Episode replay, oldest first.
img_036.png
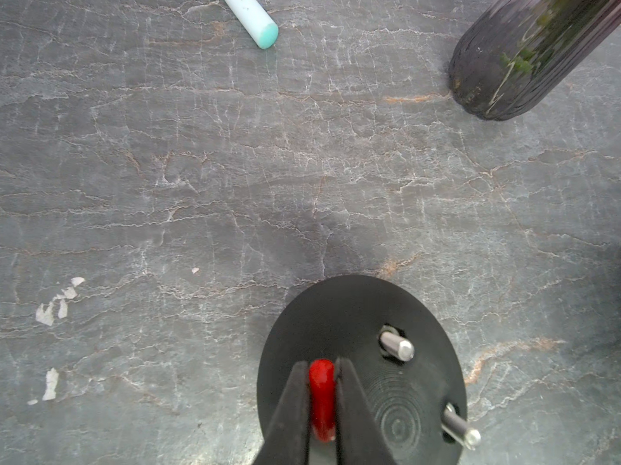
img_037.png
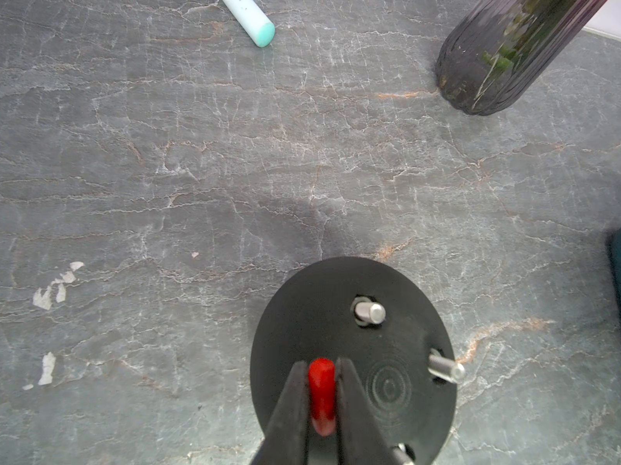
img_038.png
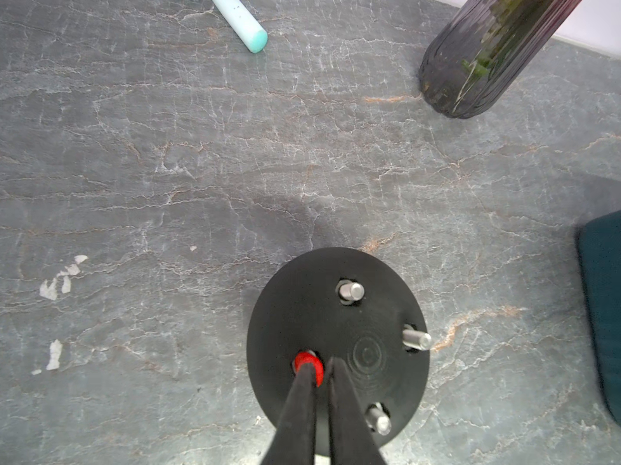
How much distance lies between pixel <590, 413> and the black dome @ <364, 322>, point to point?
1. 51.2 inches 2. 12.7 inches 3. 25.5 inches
2

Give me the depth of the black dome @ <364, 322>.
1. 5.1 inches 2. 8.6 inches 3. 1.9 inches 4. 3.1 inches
1

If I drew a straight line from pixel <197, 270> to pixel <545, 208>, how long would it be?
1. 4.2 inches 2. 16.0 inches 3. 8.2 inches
2

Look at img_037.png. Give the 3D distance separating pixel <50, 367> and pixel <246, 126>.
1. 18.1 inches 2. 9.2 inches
2

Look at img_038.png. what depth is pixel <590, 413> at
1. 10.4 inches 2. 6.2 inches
1

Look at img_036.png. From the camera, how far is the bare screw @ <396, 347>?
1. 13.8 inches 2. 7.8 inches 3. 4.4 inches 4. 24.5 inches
3

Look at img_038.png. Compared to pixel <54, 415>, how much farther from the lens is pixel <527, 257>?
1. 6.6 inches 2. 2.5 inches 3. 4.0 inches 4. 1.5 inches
3

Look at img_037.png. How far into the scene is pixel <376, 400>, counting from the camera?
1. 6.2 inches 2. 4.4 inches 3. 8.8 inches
2

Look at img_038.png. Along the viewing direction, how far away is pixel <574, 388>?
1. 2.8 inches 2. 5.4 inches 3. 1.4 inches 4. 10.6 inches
4

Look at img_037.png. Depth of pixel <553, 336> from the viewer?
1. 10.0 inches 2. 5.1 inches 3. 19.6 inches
1

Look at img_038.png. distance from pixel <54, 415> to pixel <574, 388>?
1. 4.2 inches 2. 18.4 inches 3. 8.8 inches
2

